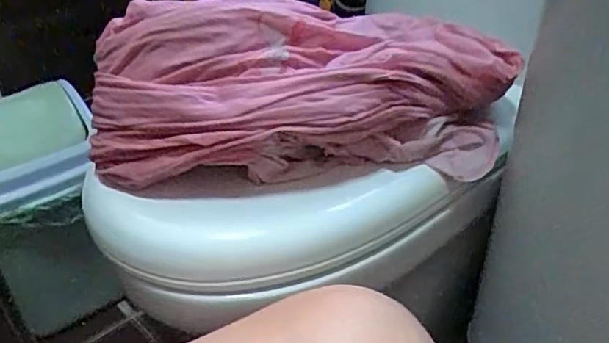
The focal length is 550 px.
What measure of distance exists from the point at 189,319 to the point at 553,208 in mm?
370

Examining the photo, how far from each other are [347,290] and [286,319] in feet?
0.152

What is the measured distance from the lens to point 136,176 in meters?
0.462

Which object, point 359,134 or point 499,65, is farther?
point 499,65

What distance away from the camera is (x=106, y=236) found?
494mm

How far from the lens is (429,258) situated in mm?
541

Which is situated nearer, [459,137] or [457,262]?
[459,137]

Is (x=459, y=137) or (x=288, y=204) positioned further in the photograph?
(x=459, y=137)

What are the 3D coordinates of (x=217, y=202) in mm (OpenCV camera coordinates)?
(-73, 26, 463)

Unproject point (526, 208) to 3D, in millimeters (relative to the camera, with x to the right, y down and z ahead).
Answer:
(224, 38, 558)

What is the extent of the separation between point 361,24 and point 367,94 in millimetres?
90

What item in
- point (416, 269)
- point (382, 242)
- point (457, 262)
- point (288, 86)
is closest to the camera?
point (288, 86)

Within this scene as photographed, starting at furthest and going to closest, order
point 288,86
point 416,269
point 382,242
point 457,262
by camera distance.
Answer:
point 457,262, point 416,269, point 382,242, point 288,86

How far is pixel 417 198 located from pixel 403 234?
3.4cm

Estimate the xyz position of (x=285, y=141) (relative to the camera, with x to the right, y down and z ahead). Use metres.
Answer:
(-0.015, -0.024, 0.444)

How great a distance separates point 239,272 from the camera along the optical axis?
445mm

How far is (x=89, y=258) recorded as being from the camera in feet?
2.765

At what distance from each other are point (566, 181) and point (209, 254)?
0.346 metres

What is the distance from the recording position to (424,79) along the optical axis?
0.461 meters

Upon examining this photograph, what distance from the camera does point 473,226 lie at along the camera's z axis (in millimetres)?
585

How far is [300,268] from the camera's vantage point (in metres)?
0.445

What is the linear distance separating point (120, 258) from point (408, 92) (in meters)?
0.284

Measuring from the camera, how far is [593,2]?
0.398 metres
